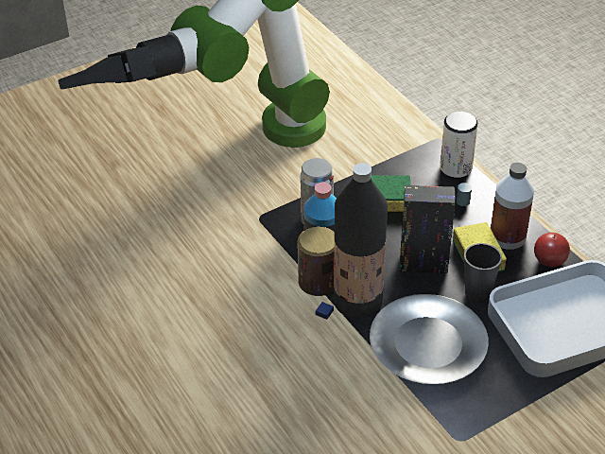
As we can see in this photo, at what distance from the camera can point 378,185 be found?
88.53 inches

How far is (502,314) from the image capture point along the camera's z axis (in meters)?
2.046

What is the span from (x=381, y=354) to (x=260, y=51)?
939mm

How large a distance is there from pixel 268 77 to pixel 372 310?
57.5cm

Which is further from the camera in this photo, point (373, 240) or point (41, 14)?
point (41, 14)

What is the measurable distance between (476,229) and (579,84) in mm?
1625

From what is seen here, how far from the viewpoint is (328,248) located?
2.019 m

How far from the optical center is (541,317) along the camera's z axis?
204.0 cm

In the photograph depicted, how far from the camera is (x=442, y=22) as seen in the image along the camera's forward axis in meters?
3.881

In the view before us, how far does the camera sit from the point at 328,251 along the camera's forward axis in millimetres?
2014

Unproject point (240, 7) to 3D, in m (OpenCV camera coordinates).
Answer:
(-0.112, -0.398, 2.093)

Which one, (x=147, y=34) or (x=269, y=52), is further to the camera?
(x=147, y=34)

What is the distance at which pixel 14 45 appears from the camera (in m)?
3.745

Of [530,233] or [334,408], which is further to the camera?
[530,233]

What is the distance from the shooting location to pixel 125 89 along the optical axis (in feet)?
8.335

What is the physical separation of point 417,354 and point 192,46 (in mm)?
673

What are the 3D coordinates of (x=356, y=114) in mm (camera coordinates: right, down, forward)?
(116, -239, 2466)
